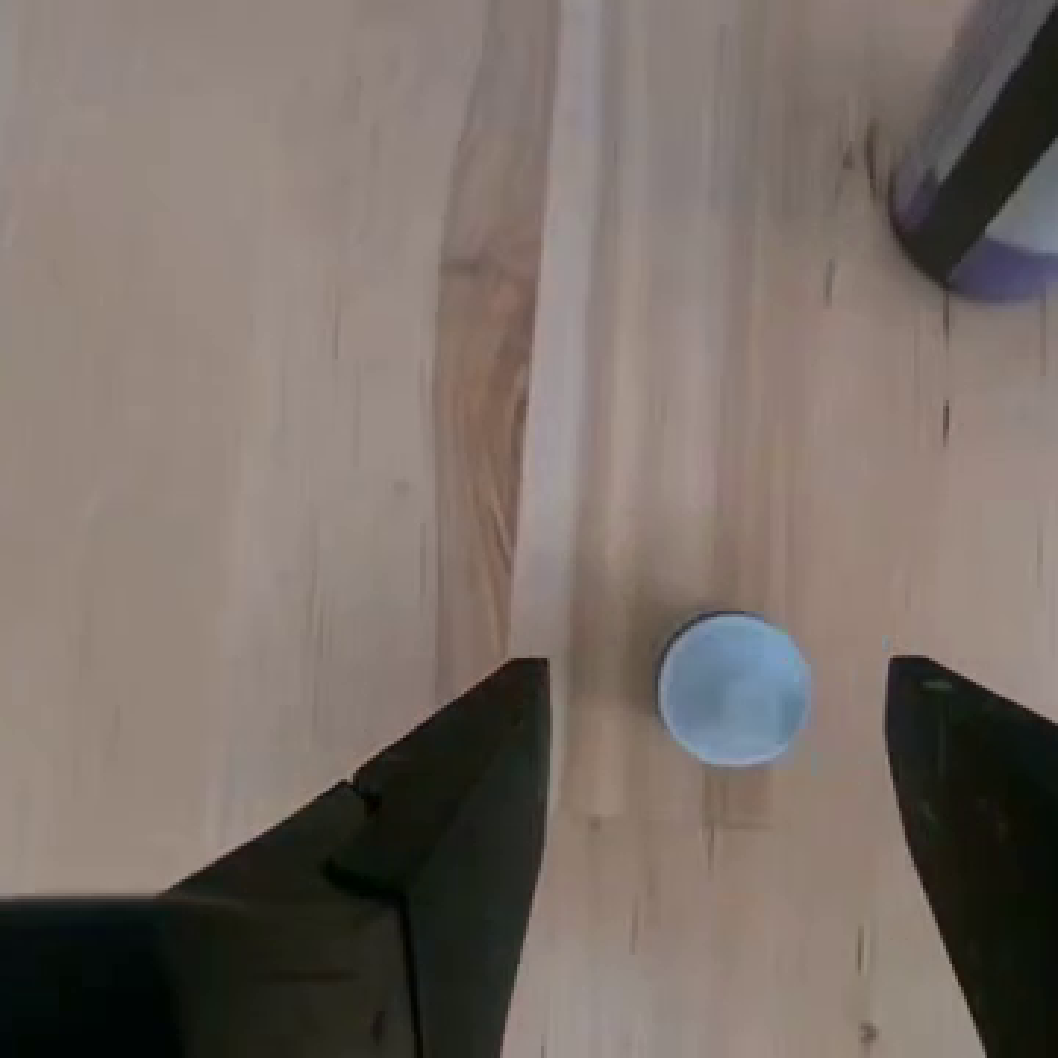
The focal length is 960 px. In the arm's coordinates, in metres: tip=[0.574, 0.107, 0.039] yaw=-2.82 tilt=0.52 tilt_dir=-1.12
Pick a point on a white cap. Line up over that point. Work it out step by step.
White cap: pixel (736, 674)
Where the gripper would land: (726, 695)
Offset right in the image ≈ 0.001 m
Offset up in the image ≈ 0.003 m
Image right, in the arm's axes = (cos(yaw), sin(yaw)) = (cos(-2.82), sin(-2.82)) = (-0.949, -0.316)
Image up, in the arm's axes = (-sin(yaw), cos(yaw)) = (0.316, -0.949)
Move = offset right * image right + offset up * image up = 0.001 * (-0.949, -0.316) + 0.003 * (0.316, -0.949) = (0.000, -0.003) m
New position = tip + move = (0.574, 0.107) + (0.000, -0.003) = (0.574, 0.104) m
Length of the move = sqrt(0.000^2 + (-0.003)^2) = 0.003 m
Already lined up (within 0.02 m)? 0.003 < 0.02, so yes
